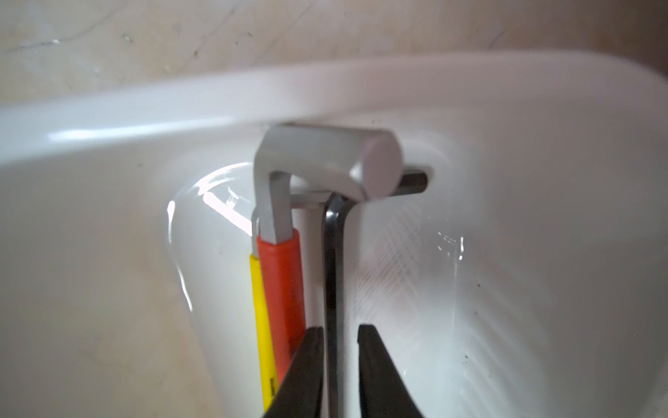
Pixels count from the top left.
What's the range from the camera to the surface at [277, 335] in cm? 8.4 cm
How far back from the lens is the surface at [391, 210] in cm? 10.8 cm
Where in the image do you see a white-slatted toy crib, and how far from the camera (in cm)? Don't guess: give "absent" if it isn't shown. absent
What's the distance between the surface at [239, 312] and the bare black key at [334, 264] in cm? Don't guess: give "absent" if it isn't shown. 5.0 cm
